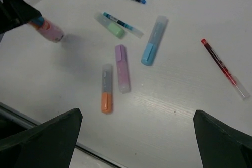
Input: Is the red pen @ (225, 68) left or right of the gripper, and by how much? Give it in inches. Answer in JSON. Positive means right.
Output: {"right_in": 6.1}
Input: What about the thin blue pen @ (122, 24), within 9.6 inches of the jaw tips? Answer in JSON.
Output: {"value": false}
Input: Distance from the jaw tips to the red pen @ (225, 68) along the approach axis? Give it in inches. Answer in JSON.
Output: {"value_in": 7.2}
